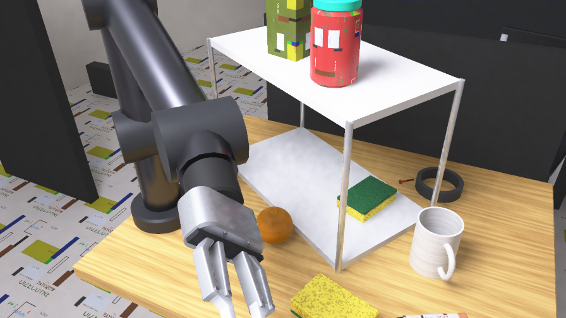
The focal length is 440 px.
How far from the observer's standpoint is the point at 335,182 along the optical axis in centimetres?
93.5

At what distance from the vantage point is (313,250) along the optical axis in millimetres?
790

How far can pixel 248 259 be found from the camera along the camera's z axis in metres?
0.450

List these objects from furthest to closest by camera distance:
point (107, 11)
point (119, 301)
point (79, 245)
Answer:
1. point (79, 245)
2. point (119, 301)
3. point (107, 11)

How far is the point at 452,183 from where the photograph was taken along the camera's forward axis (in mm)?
944

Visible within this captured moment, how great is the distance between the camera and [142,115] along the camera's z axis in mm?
723

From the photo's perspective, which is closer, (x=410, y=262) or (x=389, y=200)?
(x=410, y=262)

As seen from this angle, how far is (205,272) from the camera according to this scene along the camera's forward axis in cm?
38.9

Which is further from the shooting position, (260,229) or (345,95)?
(260,229)

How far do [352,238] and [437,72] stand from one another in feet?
1.049

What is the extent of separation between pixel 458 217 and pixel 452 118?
0.161m

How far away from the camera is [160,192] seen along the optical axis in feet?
2.644

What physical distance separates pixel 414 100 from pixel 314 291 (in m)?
0.324

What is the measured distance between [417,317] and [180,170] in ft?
1.351

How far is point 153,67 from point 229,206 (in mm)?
232

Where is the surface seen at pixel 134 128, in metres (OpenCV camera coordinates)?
(-0.242, -0.050, 0.723)

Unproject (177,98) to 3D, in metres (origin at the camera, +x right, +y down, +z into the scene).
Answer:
(-0.133, -0.077, 0.557)

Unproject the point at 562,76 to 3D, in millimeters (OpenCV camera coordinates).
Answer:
(605, -180, 958)

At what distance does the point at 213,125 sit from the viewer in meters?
0.535

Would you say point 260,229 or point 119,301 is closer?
point 260,229

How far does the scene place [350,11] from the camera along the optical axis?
611 millimetres

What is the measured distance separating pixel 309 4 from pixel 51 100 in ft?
5.435

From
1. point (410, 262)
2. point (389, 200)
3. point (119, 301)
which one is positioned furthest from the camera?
point (119, 301)
